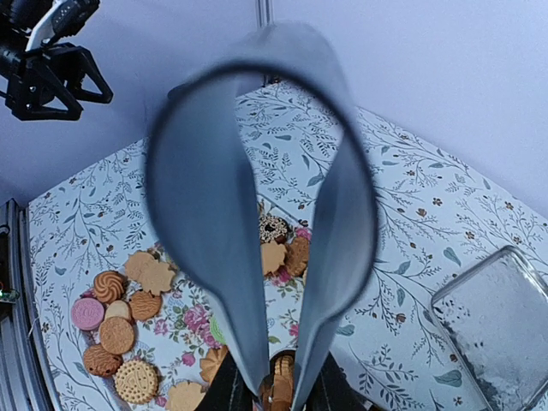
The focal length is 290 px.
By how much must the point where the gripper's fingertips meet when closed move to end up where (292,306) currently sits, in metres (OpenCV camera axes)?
(0.017, 0.057, 0.205)

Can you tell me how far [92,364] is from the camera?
0.757 feet

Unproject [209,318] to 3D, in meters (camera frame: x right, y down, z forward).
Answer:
(-0.071, 0.123, 0.291)

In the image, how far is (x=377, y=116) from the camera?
575 millimetres

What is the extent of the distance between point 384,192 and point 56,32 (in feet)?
1.548

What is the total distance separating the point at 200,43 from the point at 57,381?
0.694 m

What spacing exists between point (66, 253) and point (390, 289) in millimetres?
454

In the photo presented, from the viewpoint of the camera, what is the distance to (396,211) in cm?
38.9

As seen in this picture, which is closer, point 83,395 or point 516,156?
point 83,395

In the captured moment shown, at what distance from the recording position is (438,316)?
0.901 ft

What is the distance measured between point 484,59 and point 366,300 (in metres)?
0.412

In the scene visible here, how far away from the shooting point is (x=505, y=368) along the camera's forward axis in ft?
0.709

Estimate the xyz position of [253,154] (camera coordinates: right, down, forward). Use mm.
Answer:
(-39, -86, 499)

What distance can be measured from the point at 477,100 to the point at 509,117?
6.3cm

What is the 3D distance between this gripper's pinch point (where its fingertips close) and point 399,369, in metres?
0.224

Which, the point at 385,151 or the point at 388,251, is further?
the point at 385,151

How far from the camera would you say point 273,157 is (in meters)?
0.488

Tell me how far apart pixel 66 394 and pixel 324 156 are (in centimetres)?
50.9

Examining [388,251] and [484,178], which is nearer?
[388,251]

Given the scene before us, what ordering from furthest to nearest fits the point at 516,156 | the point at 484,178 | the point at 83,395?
the point at 484,178 > the point at 516,156 > the point at 83,395

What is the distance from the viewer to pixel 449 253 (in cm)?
33.3

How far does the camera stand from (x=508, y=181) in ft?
1.330

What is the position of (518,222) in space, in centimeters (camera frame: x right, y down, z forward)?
(39.0, 2.9, 35.5)

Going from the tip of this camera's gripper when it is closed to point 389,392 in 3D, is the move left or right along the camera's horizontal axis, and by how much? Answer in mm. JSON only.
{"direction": "right", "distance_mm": 109}

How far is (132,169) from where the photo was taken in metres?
0.494

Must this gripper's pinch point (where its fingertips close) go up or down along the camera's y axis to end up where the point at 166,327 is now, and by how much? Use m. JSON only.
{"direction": "down", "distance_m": 0.082}

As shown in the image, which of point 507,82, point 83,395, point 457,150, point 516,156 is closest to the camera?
point 83,395
